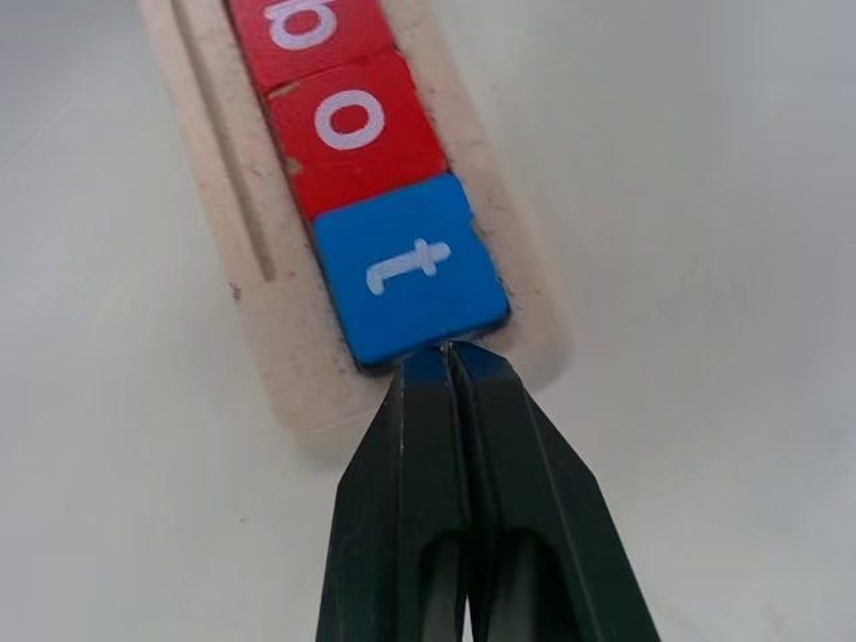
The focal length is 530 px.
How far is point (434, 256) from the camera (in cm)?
9.8
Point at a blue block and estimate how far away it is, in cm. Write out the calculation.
Position in the image: (408, 268)
Endpoints: (334, 295), (481, 243)
Size in pixels = √((481 − 334)² + (295 − 243)²) = 156 px
True size ≈ 2.9 cm
Distance from the camera = focal length × true size ÷ size in pixels = 530 × 2.9 ÷ 156 = 9.9 cm
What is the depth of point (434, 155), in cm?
10.4
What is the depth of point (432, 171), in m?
0.103
